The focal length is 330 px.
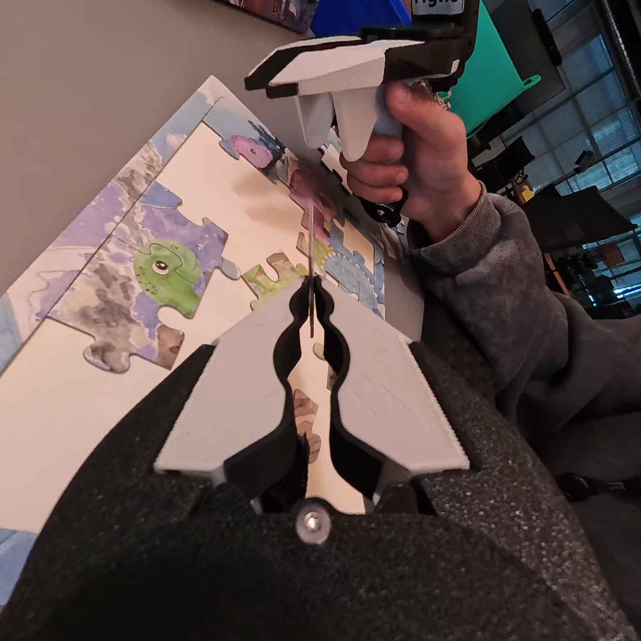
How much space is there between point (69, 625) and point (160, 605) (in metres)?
0.011

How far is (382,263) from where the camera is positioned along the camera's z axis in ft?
1.118

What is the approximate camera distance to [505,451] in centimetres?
6.8

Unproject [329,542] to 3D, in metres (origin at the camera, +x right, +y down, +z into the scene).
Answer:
(0.001, 0.034, 0.051)

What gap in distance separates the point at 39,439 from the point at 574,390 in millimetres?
482

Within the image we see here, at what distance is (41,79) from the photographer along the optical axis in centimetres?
14.6

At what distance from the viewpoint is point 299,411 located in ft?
0.609

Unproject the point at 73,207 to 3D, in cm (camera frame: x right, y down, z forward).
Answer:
(-10.4, -4.8, 13.7)

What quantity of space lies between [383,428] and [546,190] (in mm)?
4441

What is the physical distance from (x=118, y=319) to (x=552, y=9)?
7453 millimetres

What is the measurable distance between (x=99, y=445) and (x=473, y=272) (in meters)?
0.348

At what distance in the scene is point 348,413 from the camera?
0.246ft

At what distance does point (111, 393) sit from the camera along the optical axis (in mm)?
123

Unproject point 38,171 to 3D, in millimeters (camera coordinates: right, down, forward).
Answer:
(-115, -61, 132)

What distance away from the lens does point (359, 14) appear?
1.428ft

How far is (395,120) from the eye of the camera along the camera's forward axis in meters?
0.231

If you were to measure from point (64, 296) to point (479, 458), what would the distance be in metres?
0.144

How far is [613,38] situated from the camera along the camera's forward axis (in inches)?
175.78
